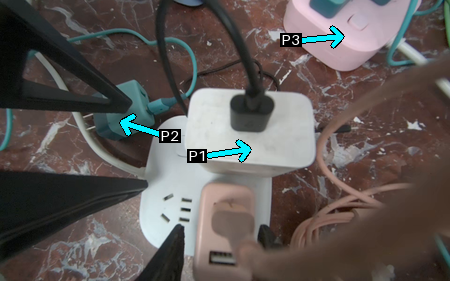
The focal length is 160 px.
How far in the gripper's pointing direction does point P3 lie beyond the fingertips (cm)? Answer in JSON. {"value_cm": 10.2}
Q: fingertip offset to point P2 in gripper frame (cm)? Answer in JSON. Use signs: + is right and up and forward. {"right_cm": -8.5, "up_cm": 3.8, "forward_cm": 7.3}
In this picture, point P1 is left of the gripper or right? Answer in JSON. {"value": "right"}
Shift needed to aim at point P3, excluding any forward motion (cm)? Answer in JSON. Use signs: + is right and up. {"right_cm": 11.0, "up_cm": 10.2}
